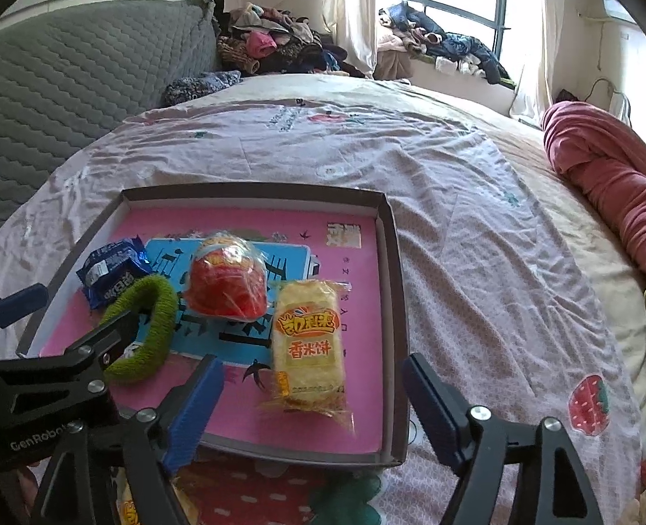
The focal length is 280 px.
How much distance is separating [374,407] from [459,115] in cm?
96.4

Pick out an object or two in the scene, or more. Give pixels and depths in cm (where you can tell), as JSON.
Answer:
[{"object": "rolled red blanket", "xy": [610, 185]}, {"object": "green fuzzy ring", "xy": [147, 329]}, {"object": "shallow grey-rimmed box", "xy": [397, 284], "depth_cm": 18.6}, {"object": "blue snack packet", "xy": [111, 275], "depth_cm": 18.2}, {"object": "pink strawberry-print sheet", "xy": [475, 239], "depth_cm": 25.8}, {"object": "yellow rice cake packet", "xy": [309, 343], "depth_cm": 14.7}]

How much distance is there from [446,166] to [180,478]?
1.517 ft

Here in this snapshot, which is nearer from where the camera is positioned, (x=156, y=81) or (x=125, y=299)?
(x=125, y=299)

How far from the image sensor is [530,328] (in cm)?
18.5

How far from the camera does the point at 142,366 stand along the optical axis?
0.461 feet

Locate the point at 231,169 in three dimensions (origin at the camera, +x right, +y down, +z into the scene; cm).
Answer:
(-11.7, -12.2, 33.0)

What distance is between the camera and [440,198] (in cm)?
29.5

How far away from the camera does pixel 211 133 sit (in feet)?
1.43

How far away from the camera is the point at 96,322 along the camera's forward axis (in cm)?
17.3

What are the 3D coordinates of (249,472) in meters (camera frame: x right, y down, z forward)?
(-0.041, 0.116, 0.117)

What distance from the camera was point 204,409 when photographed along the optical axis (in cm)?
8.0

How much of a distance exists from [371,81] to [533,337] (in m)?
1.28

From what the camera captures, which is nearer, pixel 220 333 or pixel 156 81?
pixel 220 333

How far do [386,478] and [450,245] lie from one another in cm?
21.0

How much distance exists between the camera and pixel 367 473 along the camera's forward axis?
0.12m

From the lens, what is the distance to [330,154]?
359 millimetres

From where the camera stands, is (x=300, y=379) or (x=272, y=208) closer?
(x=300, y=379)
